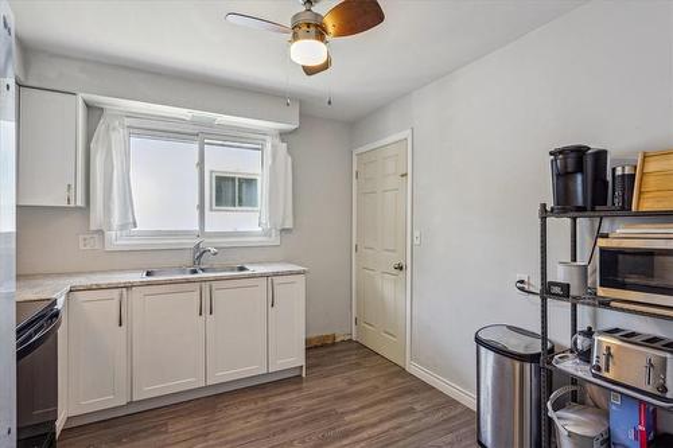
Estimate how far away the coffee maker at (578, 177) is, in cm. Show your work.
Endpoints: (578, 144), (578, 210)
True size ≈ 31.5 cm
Size in pixels = 210 − 144 = 66 px
Focal length ≈ 340 px
Distance from the camera = focal length × true size ÷ size in pixels = 340 × 31.5 ÷ 66 = 162.3 cm
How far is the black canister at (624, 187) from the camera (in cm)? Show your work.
Endpoints: (623, 164), (621, 210)
True size ≈ 20.1 cm
Size in pixels = √((623 − 621)² + (210 − 164)²) = 46 px
Distance from the camera = focal length × true size ÷ size in pixels = 340 × 20.1 ÷ 46 = 148.6 cm
